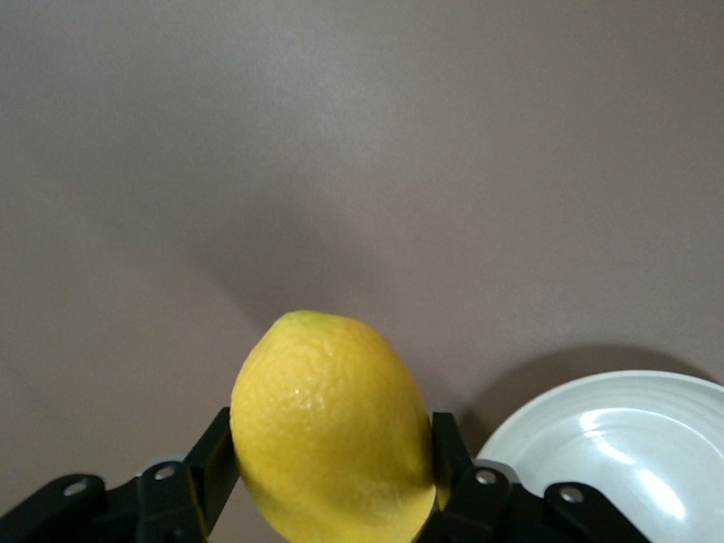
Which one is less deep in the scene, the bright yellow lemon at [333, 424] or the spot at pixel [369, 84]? bright yellow lemon at [333, 424]
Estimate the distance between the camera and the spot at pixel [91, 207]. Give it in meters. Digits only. 0.297
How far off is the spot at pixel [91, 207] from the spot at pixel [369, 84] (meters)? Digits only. 0.205
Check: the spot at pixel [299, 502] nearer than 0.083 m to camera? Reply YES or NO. NO
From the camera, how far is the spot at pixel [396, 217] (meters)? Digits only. 0.271
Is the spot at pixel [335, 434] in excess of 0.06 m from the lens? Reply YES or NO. YES
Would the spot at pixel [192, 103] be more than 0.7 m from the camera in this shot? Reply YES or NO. NO
